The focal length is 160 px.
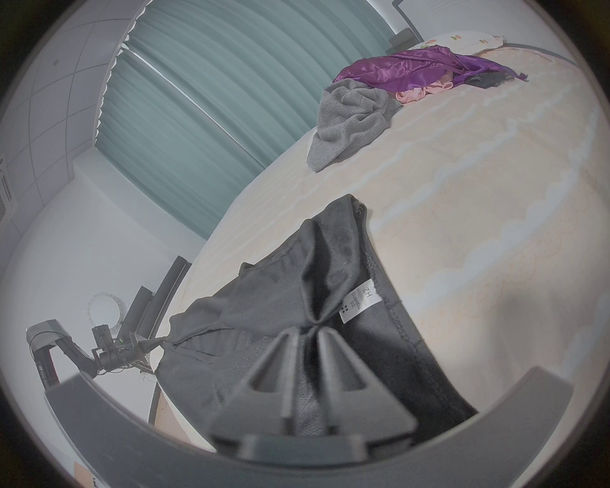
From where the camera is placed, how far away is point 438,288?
0.077 metres

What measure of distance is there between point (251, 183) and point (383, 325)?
1.426 meters

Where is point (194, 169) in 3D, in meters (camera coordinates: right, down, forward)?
(-1.263, -0.855, 1.571)

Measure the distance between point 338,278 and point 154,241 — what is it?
9.046 feet

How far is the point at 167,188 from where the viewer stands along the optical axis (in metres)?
1.735

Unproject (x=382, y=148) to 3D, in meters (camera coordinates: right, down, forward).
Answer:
(0.112, -0.137, 0.202)

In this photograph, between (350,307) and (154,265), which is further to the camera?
(154,265)

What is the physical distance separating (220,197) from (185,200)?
1.862ft

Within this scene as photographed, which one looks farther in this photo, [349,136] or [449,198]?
[349,136]

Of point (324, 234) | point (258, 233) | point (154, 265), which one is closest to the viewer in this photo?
point (324, 234)

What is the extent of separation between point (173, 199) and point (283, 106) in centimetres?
186.2

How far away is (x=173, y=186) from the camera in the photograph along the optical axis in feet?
5.622

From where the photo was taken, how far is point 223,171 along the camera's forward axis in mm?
1592

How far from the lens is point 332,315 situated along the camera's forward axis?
0.369 feet

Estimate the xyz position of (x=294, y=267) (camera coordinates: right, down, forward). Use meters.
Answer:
(-0.011, 0.024, 0.168)

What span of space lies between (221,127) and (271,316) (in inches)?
70.04

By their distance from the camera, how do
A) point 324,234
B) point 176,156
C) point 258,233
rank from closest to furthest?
point 324,234, point 258,233, point 176,156

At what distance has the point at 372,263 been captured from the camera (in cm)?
11.8

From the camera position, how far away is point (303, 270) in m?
0.139

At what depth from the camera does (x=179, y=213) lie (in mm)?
2033

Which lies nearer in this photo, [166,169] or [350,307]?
[350,307]

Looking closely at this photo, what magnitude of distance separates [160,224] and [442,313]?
2.845 m

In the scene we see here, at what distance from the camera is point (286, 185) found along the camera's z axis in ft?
1.383
